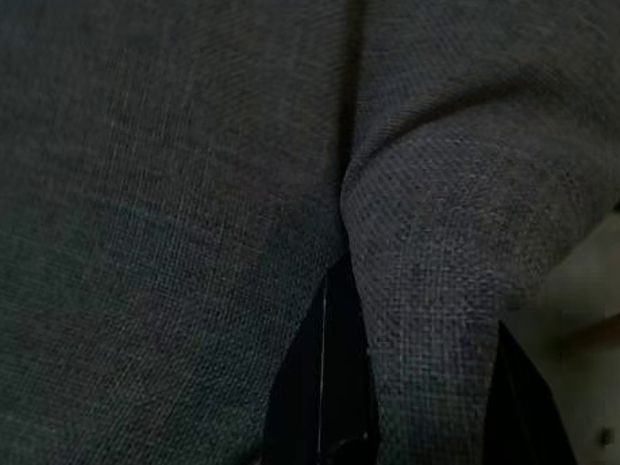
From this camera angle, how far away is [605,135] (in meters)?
0.10

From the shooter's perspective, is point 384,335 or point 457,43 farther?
point 457,43

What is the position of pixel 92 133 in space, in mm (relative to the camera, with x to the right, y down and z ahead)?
(-39, -18, 99)

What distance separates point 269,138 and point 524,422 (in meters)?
0.07

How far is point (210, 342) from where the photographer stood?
3.71 inches

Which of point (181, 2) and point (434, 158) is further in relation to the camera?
point (181, 2)

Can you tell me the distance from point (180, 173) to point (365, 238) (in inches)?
1.46

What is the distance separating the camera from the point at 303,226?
0.10 meters

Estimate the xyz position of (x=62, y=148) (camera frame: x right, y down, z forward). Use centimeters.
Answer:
(-4.4, -1.5, 9.9)

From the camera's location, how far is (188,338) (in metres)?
0.09

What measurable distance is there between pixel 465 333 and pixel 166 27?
0.261 ft

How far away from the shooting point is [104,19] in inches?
4.14

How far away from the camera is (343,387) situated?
70mm

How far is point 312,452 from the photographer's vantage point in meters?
0.07

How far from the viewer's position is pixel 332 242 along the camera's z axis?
10.5 cm

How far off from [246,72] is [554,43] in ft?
0.19

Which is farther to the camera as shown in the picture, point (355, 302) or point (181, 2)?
point (181, 2)

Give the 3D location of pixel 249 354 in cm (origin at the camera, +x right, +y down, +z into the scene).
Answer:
(-1.0, 2.1, 9.6)

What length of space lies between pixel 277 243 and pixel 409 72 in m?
0.04

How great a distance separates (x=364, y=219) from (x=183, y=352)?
3.7 cm

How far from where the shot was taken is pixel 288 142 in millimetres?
105
